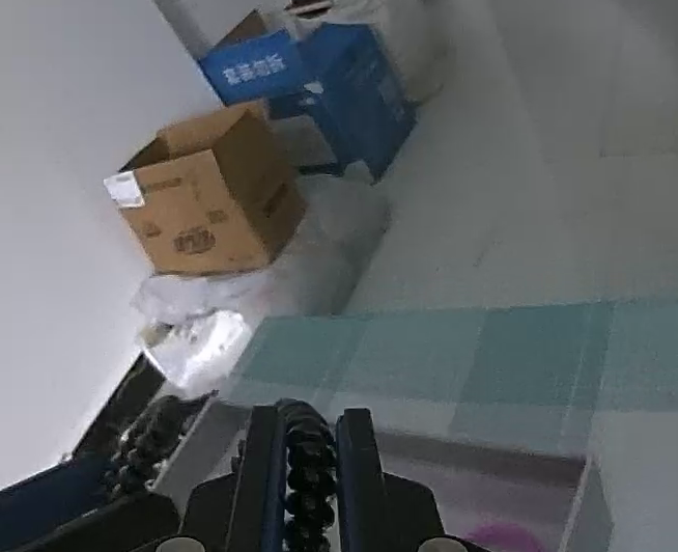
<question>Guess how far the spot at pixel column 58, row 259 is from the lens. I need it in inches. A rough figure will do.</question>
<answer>41</answer>
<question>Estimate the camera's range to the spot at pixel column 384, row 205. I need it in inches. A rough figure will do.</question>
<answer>48</answer>
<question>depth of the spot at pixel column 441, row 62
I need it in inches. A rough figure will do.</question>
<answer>61</answer>
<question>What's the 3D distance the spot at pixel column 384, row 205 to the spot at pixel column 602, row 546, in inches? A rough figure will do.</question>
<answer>41</answer>
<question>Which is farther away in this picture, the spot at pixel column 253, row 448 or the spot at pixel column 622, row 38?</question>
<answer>spot at pixel column 622, row 38</answer>
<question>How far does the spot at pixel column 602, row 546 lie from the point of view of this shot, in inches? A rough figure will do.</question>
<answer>8</answer>
